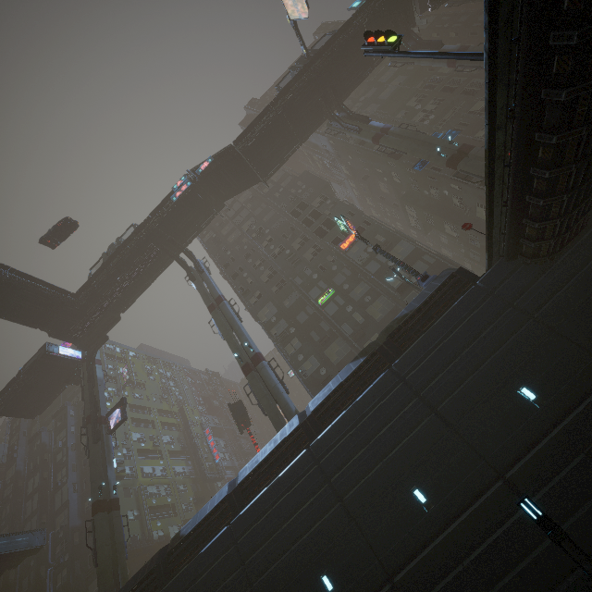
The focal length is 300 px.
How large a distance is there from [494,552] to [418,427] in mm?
4550

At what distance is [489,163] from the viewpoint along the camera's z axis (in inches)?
392

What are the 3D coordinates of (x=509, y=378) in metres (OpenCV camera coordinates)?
(9.17, 3.56, 12.73)

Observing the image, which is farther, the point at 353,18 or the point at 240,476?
the point at 353,18

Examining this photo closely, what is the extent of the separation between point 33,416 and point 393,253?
165 feet

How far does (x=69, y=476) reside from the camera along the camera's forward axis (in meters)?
39.2

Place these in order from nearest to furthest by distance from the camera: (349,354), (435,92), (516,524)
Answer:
(516,524) → (349,354) → (435,92)

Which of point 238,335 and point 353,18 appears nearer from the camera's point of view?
point 238,335

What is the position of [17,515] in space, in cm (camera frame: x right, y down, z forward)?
(-3960, 3120, 4203)

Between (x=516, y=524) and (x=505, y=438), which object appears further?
(x=505, y=438)

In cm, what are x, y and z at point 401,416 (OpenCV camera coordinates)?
(499, 568, 1394)

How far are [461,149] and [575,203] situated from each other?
16098 millimetres

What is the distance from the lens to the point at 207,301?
105 ft

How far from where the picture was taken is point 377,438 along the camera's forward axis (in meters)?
14.0

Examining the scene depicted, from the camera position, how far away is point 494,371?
12930 millimetres

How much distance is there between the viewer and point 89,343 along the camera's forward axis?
36875mm

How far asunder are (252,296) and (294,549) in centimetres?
2662

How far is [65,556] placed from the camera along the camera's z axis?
33312 mm

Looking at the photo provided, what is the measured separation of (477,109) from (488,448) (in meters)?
37.6

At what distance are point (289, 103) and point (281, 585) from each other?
37.6 meters

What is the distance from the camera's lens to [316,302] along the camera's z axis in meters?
31.6

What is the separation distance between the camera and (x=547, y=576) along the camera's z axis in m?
9.77

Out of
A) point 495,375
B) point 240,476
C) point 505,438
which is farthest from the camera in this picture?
point 240,476
